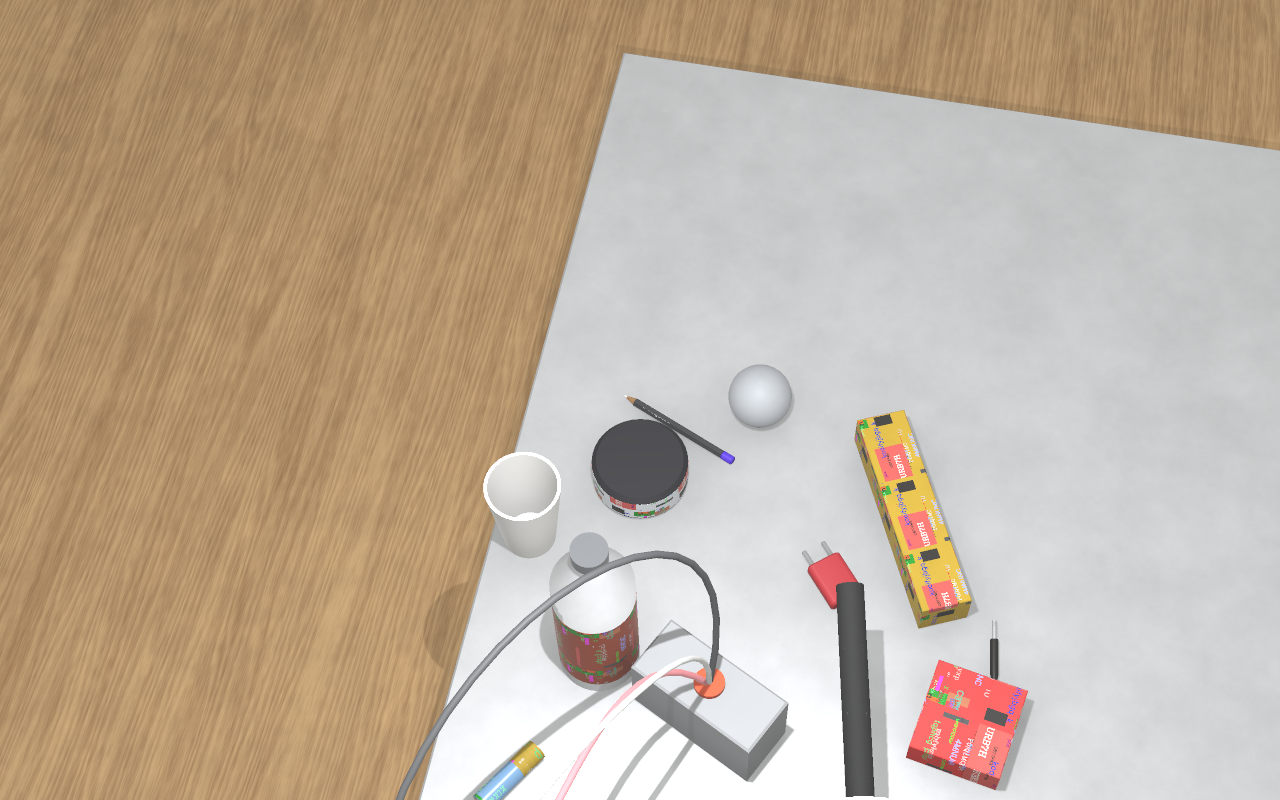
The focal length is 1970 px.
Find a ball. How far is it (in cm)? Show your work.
Position in the image: (760, 396)
Endpoints: (760, 364), (760, 427)
Size in the image = 427 - 364 = 63 px
Real size ≈ 5.6 cm
Distance from the camera = focal length × real size / size in the image = 1970 × 5.6 / 63 = 175.1 cm
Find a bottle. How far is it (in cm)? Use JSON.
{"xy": [595, 616], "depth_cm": 153.2}
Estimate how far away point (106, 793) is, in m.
2.393
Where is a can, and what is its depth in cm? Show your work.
Position in the image: (640, 468)
Endpoints: (640, 419), (640, 517)
Size in the image = 517 - 419 = 98 px
Real size ≈ 8.9 cm
Distance from the camera = focal length × real size / size in the image = 1970 × 8.9 / 98 = 178.9 cm
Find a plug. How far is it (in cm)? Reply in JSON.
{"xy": [994, 652], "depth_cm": 165.9}
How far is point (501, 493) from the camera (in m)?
1.694
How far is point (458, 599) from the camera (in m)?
2.512
